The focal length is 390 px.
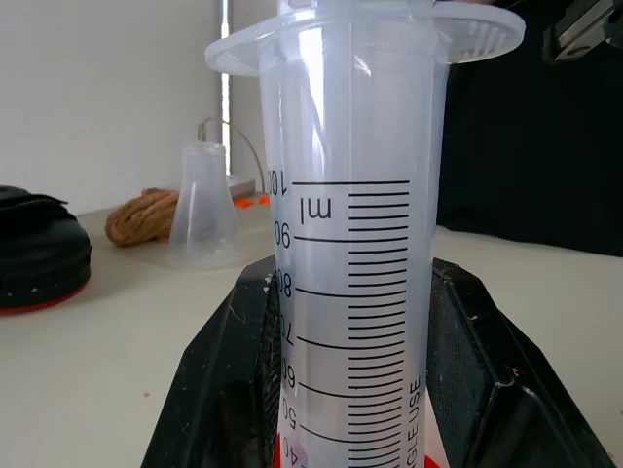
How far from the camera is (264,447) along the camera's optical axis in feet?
0.215

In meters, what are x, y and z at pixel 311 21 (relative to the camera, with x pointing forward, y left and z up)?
(0.066, 0.000, 0.038)

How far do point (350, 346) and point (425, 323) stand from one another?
0.018 metres

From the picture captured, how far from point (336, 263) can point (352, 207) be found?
0.037 ft

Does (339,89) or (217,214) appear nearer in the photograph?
(339,89)

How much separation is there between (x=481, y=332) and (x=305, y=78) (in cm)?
5.4

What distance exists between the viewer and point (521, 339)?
0.209 feet

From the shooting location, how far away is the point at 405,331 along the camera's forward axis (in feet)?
0.256

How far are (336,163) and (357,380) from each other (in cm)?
4.4

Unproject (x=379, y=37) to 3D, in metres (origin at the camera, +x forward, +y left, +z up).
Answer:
(0.066, -0.012, 0.035)

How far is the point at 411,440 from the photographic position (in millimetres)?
87

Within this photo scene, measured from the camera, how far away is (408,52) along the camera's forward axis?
2.65 inches

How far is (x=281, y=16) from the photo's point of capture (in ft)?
0.228

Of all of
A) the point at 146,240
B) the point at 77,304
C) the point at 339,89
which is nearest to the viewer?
the point at 339,89

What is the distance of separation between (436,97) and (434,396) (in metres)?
0.063

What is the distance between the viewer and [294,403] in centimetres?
8.7

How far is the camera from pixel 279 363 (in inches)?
3.34

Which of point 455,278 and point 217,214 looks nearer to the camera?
point 455,278

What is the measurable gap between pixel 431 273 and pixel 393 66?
0.137 feet

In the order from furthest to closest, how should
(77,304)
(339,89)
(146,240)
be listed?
(146,240) → (77,304) → (339,89)

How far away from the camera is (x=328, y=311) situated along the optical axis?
0.249 feet

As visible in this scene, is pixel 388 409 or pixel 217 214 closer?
pixel 388 409

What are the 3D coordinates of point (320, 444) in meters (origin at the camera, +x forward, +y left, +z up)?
(0.084, -0.002, -0.046)
